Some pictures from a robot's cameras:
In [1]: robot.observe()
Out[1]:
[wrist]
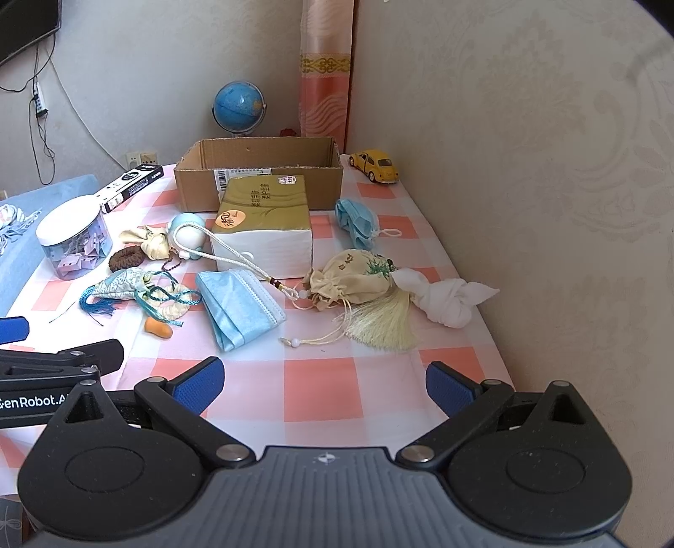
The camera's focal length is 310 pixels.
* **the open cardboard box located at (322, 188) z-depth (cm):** 39.8
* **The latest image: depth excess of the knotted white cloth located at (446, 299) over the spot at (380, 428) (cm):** 6.2
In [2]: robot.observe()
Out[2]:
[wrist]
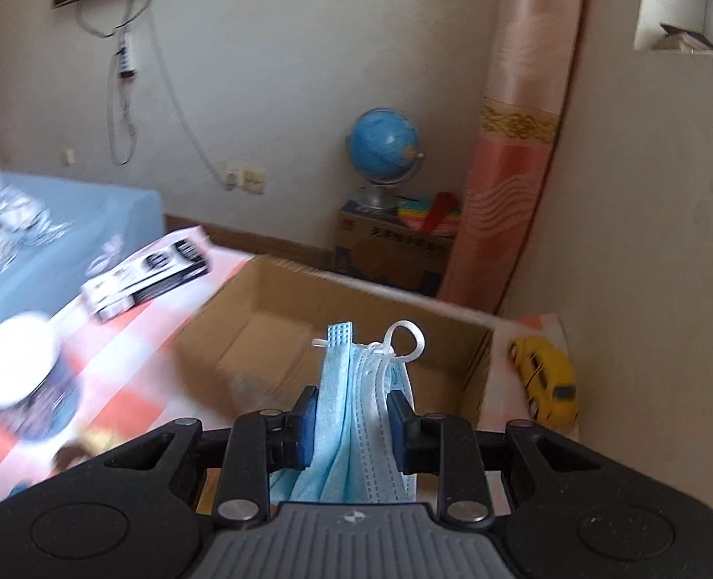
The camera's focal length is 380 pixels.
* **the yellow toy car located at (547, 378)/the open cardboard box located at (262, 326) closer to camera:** yellow toy car
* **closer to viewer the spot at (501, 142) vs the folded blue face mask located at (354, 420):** folded blue face mask located at (354, 420)
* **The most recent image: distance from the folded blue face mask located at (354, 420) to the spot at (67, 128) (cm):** 210.9
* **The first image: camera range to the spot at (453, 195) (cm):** 35.4
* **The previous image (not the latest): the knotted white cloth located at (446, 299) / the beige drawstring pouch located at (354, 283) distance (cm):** 8.4
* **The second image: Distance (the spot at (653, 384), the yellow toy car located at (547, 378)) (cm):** 11.0
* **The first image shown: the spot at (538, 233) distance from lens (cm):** 21.5
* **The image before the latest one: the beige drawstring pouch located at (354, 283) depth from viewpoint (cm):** 27.1
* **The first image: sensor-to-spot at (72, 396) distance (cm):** 6.3
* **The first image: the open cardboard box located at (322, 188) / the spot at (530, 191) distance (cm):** 25.9
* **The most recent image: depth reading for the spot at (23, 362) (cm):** 22.3
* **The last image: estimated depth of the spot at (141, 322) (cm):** 37.6
